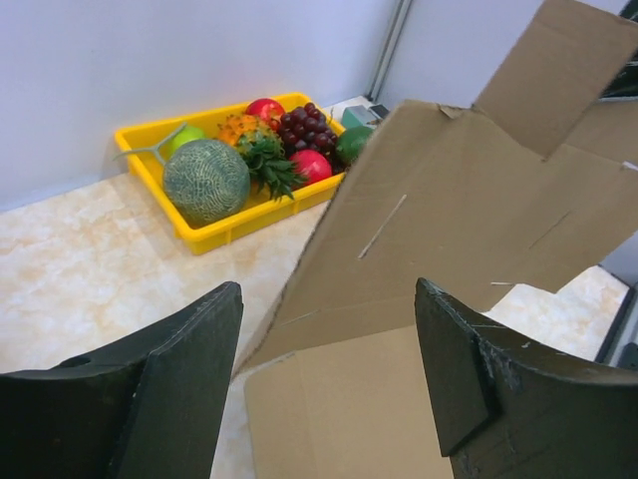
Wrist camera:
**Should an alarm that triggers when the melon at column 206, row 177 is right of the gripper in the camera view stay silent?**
yes

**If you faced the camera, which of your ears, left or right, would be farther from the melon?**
left

